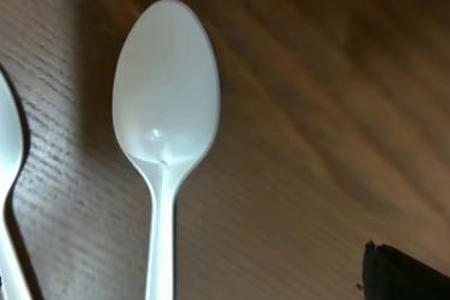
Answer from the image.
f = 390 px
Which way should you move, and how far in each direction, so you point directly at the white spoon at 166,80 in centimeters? 0.3 to the left; 2.7 up
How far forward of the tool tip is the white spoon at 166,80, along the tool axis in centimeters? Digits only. 6.0
